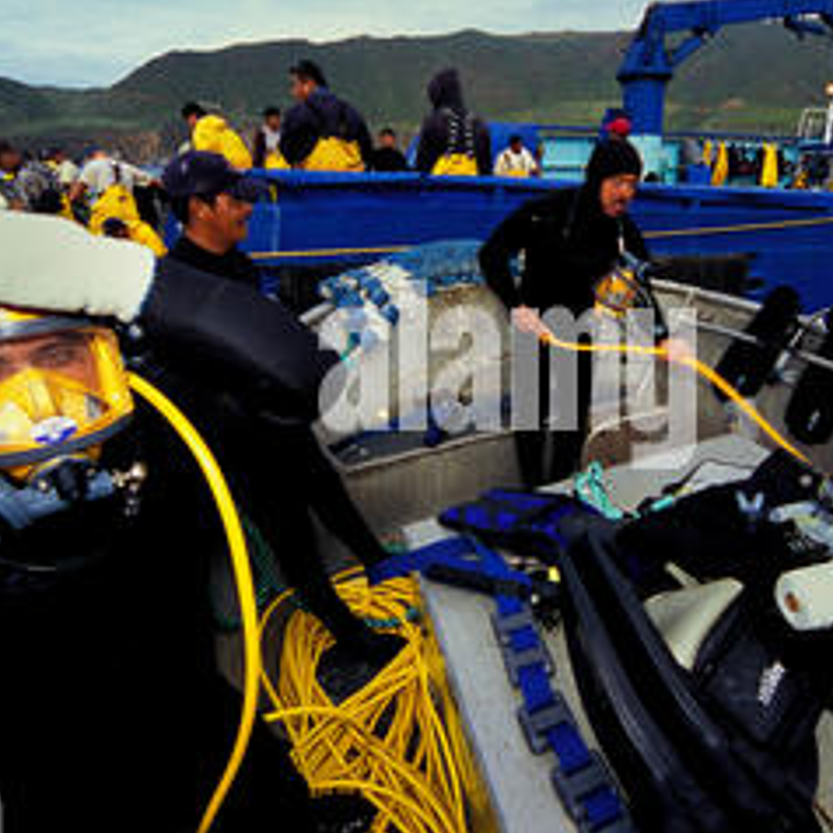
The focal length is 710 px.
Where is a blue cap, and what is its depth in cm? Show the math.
Pixel: (208, 176)
Edge pixels: (166, 169), (264, 187)
Size in the image = √((264 − 166)² + (187 − 169)²) = 100 px
Actual size ≈ 19.0 cm
Depth = focal length × actual size ÷ size in the image = 710 × 19.0 ÷ 100 = 134.9 cm
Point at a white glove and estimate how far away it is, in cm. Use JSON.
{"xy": [12, 267], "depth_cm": 58.9}
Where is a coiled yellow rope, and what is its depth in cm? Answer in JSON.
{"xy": [376, 768], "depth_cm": 96.0}
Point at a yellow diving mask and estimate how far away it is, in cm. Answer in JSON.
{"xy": [19, 386], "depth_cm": 62.4}
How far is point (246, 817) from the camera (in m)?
0.806
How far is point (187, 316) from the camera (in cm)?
62.8
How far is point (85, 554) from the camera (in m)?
0.633
